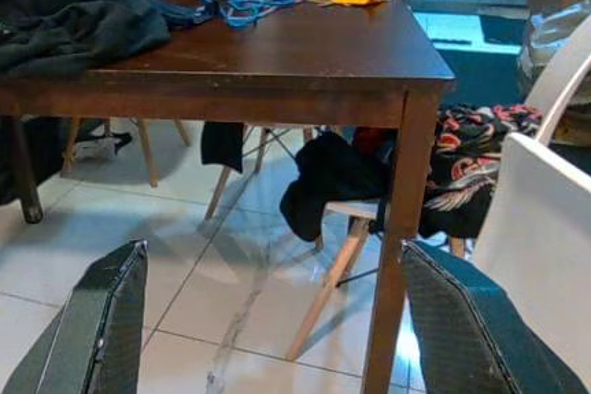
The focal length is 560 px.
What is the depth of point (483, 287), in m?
0.086
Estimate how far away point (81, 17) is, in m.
0.741
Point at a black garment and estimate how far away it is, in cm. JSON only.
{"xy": [333, 173], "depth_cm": 99.9}
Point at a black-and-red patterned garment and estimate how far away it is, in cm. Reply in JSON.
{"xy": [471, 132], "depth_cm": 88.5}
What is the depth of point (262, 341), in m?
1.233
